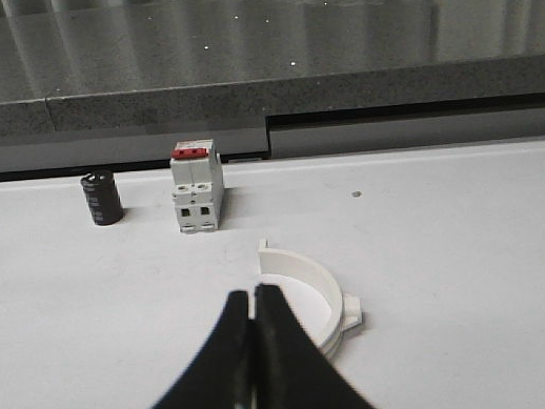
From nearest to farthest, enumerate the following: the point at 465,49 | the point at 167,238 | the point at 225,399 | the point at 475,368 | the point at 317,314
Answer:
the point at 225,399
the point at 475,368
the point at 317,314
the point at 167,238
the point at 465,49

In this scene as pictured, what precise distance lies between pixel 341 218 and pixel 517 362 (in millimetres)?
188

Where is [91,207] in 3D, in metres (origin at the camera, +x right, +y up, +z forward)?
(-0.171, -0.003, 0.484)

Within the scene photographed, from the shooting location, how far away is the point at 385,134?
56.5cm

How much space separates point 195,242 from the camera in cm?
45.5

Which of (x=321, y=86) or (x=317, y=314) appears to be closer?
(x=317, y=314)

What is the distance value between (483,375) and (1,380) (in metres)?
0.300

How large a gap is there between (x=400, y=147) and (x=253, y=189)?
0.173 meters

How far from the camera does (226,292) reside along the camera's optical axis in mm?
394

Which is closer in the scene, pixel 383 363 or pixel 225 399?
pixel 225 399

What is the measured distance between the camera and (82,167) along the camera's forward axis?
59.5 centimetres

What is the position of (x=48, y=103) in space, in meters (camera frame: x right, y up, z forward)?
(-0.237, 0.107, 0.539)

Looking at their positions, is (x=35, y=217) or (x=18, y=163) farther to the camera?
(x=18, y=163)

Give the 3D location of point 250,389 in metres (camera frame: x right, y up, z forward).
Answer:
(-0.004, -0.030, 0.085)

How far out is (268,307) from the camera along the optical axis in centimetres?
10.2

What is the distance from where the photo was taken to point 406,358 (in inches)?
12.83

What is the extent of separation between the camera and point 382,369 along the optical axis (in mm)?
319

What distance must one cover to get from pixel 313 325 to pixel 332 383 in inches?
11.21

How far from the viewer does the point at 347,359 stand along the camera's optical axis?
0.329 metres

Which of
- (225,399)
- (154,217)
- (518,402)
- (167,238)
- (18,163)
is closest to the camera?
(225,399)

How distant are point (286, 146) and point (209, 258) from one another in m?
0.192

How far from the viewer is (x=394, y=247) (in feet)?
1.386

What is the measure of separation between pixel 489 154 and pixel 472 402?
313mm
